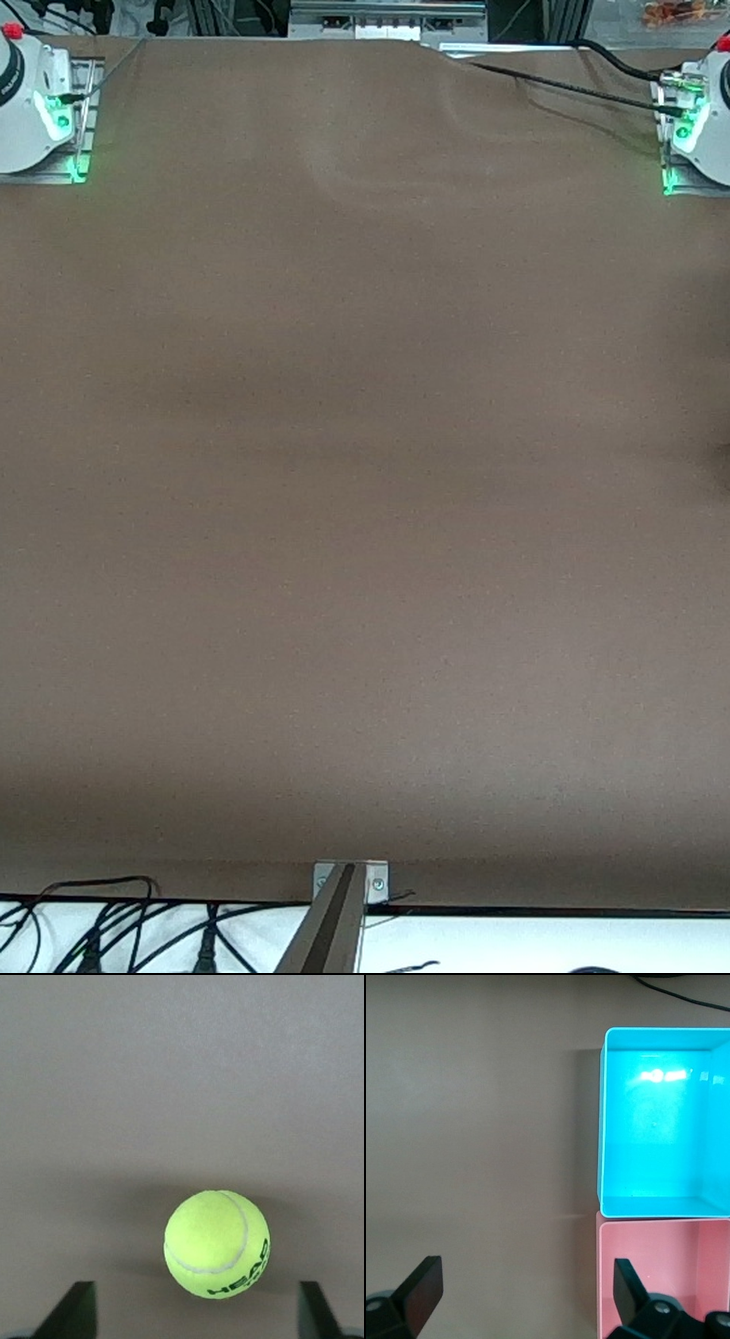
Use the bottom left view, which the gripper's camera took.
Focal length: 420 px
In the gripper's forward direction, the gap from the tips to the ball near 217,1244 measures 7.8 cm.
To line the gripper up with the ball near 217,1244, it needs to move 0.7 cm to the right.
